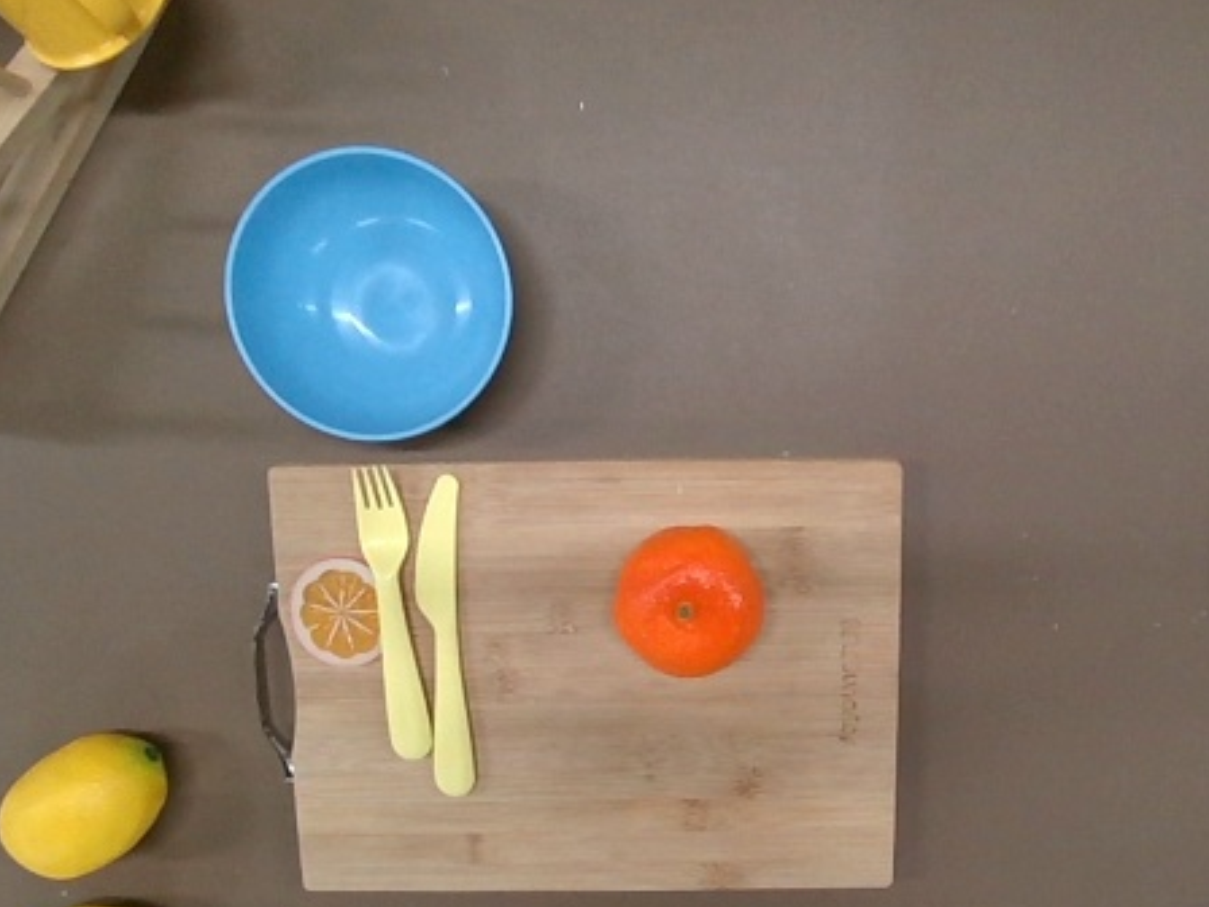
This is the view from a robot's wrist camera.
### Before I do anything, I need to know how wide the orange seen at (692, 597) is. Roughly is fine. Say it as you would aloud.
Seven centimetres

